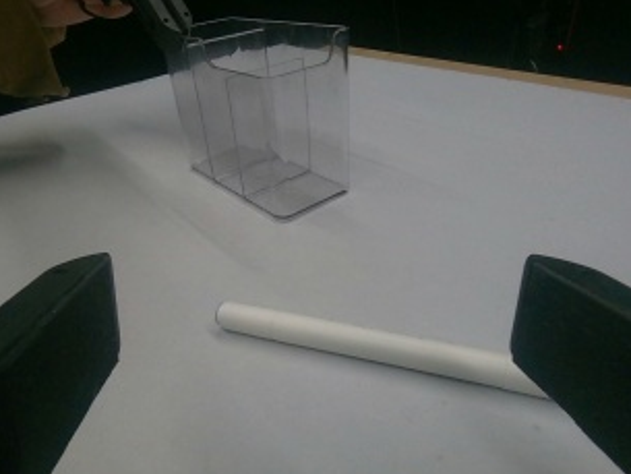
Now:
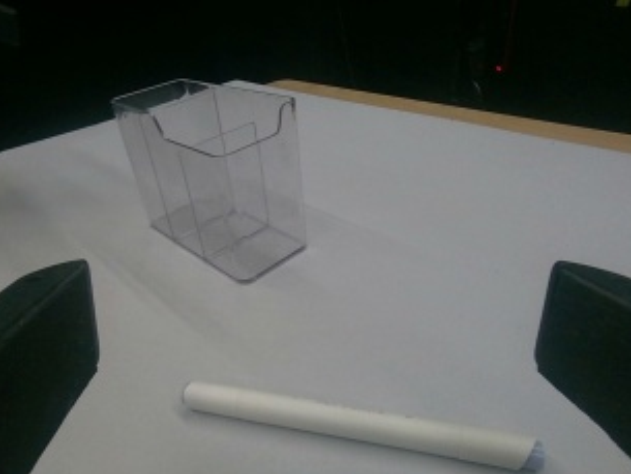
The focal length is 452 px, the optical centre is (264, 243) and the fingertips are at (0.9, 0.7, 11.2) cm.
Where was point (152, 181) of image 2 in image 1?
[197, 124]
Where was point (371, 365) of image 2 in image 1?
[409, 299]
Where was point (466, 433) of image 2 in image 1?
[510, 361]
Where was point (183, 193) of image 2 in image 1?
[228, 131]
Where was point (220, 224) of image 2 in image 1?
[262, 167]
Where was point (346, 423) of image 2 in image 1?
[382, 346]
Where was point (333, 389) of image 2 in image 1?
[369, 318]
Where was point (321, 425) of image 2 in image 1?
[356, 347]
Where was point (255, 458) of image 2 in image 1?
[287, 376]
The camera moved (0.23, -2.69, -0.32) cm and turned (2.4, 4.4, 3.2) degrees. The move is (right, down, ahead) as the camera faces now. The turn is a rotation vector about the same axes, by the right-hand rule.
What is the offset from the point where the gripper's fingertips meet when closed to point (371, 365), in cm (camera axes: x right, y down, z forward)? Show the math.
In image 1: (409, 299)
Lens distortion: small
With the camera's turn undone = (409, 299) rotated by (-2.4, -4.4, -3.2) degrees = (376, 310)
Disparity in y = 310 - 365 = -55 px
Pixels from centre = 310 - 243 = 67 px
Depth = (focal length * move down - pixels from centre * move ahead) / disparity = (452 * (-2.69) - 67 * (-0.32)) / (-55) = (-1215.88 - (-21.44)) / (-55) = -1194.44 / (-55) = 21.7 cm
Right of the camera = (x - centre x) * depth / focal length = (371 - 264) * 21.7 / 452 = 5.1 cm
Down from the camera = (y - centre y) * depth / focal length = (365 - 243) * 21.7 / 452 = 5.9 cm
Offset = (right, down, depth) - fingertips = (5.1, 5.9, 21.7) - (0.9, 0.7, 11.2) = (4.2, 5.2, 10.5) cm
Between the fingers? no
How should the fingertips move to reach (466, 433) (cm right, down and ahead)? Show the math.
In image 1: (510, 361)
Lens distortion: small
With the camera's turn undone = (510, 361) rotated by (-2.4, -4.4, -3.2) degrees = (476, 364)
Disparity in y = 364 - 433 = -69 px
Pixels from centre = 364 - 243 = 121 px
Depth = (focal length * move down - pixels from centre * move ahead) / disparity = (452 * (-2.69) - 121 * (-0.32)) / (-69) = (-1215.88 - (-38.72)) / (-69) = -1177.16 / (-69) = 17.1 cm
Right of the camera = (x - centre x) * depth / focal length = (466 - 264) * 17.1 / 452 = 7.6 cm
Down from the camera = (y - centre y) * depth / focal length = (433 - 243) * 17.1 / 452 = 7.2 cm
Offset = (right, down, depth) - fingertips = (7.6, 7.2, 17.1) - (0.9, 0.7, 11.2) = (6.7, 6.5, 5.9) cm
Between the fingers? no
